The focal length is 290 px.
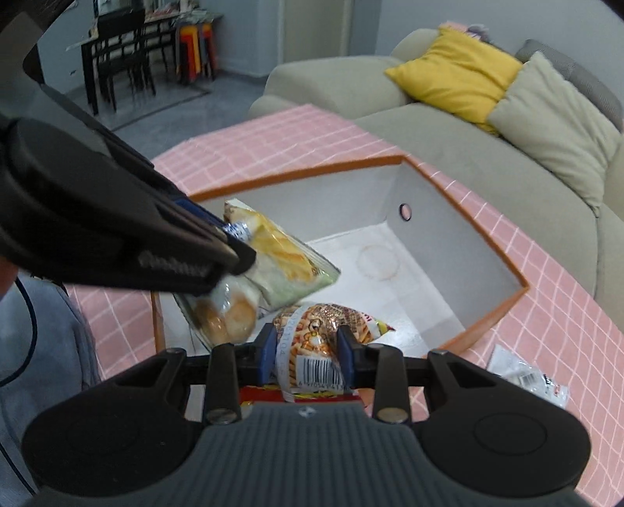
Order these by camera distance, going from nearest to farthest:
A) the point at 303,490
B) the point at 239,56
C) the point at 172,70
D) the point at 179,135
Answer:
the point at 303,490, the point at 179,135, the point at 239,56, the point at 172,70

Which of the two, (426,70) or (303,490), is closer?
(303,490)

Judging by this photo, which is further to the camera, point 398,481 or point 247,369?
point 247,369

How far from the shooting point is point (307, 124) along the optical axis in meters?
0.607

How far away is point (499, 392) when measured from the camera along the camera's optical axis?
0.058 metres

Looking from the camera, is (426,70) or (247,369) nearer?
(247,369)

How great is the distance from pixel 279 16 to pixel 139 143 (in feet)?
4.730

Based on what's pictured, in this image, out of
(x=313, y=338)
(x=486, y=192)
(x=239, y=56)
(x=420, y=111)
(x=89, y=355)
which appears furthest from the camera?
(x=239, y=56)

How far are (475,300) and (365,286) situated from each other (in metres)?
0.129

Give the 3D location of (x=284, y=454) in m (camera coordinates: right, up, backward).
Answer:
(-0.004, -0.035, -0.045)

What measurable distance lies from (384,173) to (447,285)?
0.153 m

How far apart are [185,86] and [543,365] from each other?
9.241 ft

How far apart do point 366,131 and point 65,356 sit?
2.223ft

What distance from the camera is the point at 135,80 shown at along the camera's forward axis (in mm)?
2088

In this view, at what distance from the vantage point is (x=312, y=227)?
358 millimetres

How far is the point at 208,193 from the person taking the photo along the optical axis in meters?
0.260

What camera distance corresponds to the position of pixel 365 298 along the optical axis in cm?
32.6

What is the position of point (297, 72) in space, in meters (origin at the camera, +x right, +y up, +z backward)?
(-0.032, 0.550, -0.715)

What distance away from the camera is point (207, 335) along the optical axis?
14.0 centimetres

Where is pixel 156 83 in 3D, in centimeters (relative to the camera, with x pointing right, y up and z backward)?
(-151.6, 178.8, -221.2)

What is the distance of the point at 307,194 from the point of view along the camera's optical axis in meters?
0.313

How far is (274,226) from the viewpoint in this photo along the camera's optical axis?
0.174 metres

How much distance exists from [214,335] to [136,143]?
1.754m
